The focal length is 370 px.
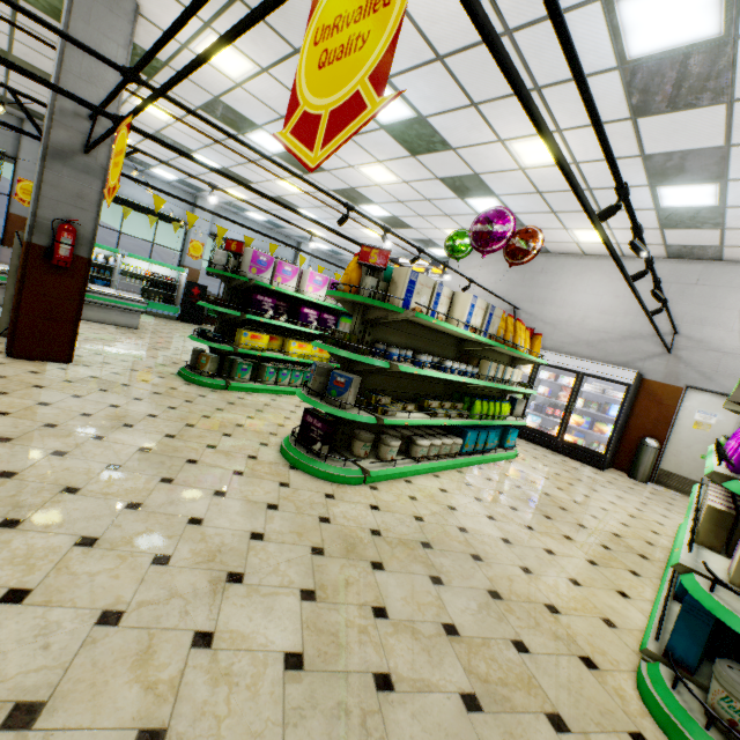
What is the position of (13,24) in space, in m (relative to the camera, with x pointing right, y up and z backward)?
(-4.52, 4.38, -4.69)

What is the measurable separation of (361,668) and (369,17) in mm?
2660

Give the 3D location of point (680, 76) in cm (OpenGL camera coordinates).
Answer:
(324, 306, -386)

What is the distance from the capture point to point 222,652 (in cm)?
171

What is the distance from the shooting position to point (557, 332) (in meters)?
9.92

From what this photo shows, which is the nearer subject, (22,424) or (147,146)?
(22,424)

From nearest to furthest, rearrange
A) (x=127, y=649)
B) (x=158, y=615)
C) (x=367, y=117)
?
(x=367, y=117) < (x=127, y=649) < (x=158, y=615)

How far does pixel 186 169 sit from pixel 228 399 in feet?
31.6

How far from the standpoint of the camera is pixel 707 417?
7820 millimetres

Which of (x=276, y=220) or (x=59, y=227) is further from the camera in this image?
(x=276, y=220)

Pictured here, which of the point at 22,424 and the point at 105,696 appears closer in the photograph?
the point at 105,696

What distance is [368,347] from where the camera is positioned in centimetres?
398

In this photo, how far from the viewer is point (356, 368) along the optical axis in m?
4.11

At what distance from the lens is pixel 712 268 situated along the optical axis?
313 inches

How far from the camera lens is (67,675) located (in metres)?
1.45

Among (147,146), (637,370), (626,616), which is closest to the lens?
(626,616)

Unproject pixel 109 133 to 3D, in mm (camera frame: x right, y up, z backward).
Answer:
(-2751, 2495, -3904)

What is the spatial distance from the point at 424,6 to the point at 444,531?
17.4ft

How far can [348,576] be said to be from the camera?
8.09ft

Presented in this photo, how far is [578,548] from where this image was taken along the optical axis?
152 inches

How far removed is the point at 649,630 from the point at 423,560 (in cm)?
156

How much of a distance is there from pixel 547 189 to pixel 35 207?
26.2 feet

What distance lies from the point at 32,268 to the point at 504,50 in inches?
236
